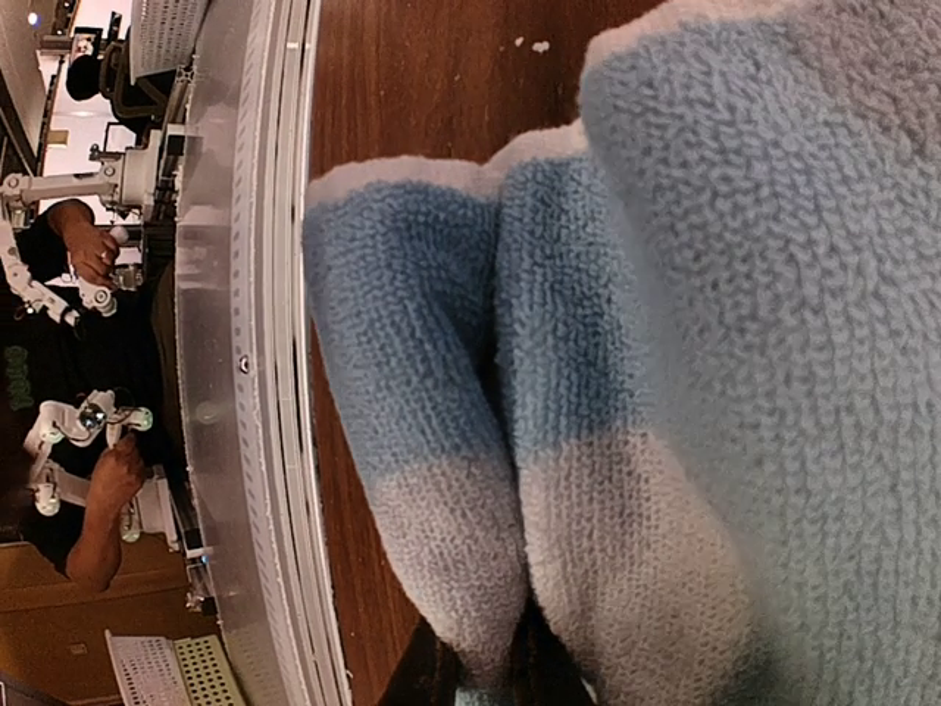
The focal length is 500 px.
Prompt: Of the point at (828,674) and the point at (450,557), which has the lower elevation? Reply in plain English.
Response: The point at (828,674) is lower.

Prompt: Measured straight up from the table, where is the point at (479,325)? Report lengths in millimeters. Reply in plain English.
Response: Its height is 19 millimetres.

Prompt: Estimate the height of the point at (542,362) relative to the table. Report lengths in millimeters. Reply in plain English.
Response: It's 16 millimetres up.

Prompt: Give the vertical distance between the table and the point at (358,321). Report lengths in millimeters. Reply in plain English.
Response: It's 36 millimetres up.

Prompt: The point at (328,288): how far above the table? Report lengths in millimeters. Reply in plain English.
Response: Its height is 38 millimetres.

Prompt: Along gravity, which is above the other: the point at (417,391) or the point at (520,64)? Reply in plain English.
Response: It's the point at (417,391).

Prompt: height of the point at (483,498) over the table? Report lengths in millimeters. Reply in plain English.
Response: Its height is 23 millimetres.

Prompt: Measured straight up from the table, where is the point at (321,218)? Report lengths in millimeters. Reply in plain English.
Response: Its height is 39 millimetres.

